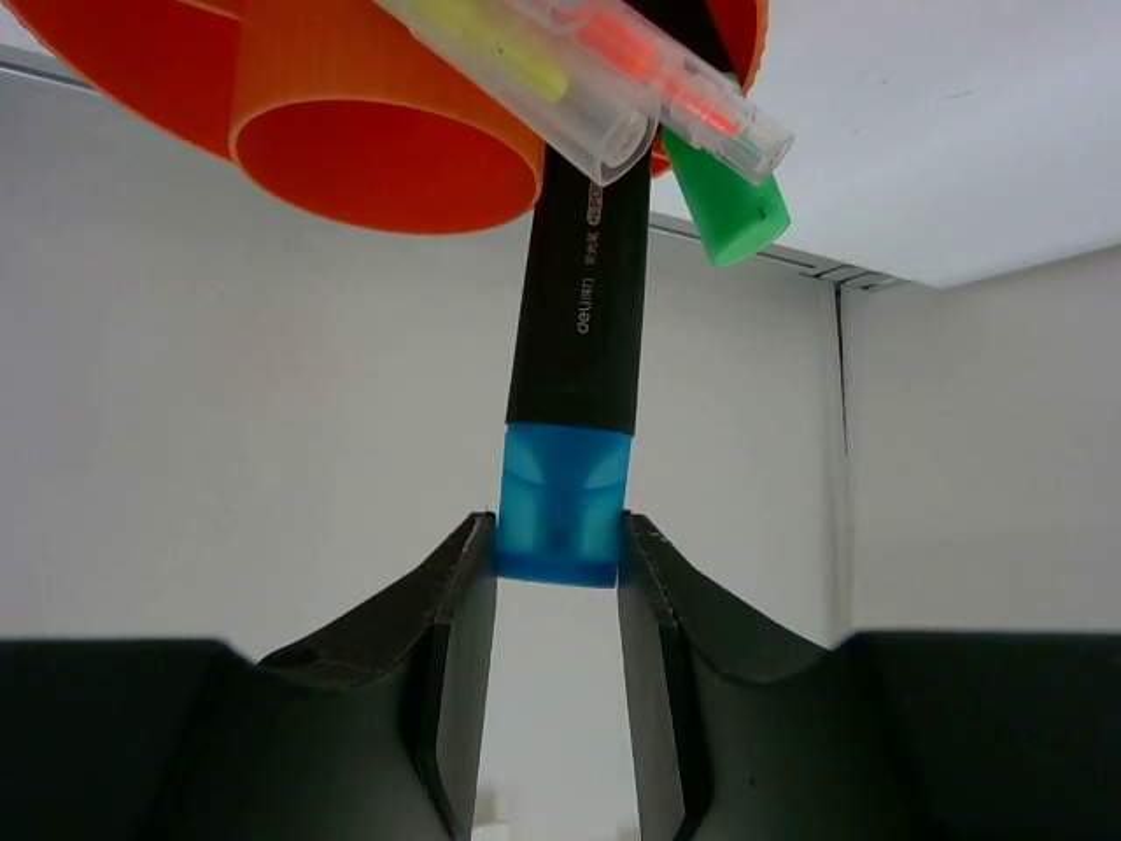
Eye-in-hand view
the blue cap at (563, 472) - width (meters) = 0.02
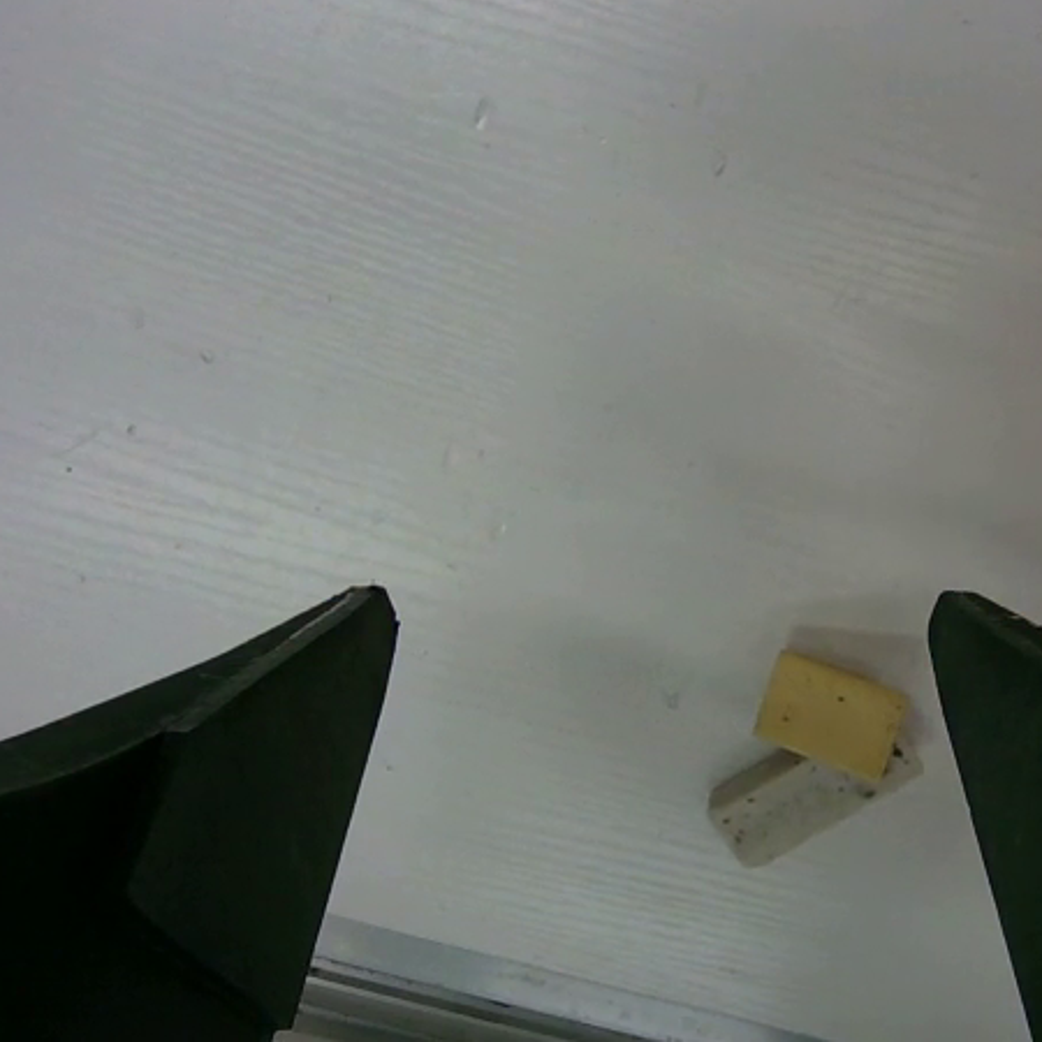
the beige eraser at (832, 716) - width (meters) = 0.02
